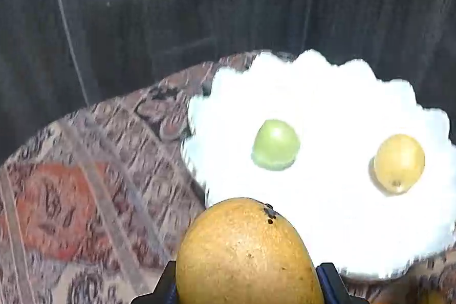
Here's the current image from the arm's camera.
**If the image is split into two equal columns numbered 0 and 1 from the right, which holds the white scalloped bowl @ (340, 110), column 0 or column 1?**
column 0

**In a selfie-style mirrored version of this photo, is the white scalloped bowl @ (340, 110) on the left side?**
yes

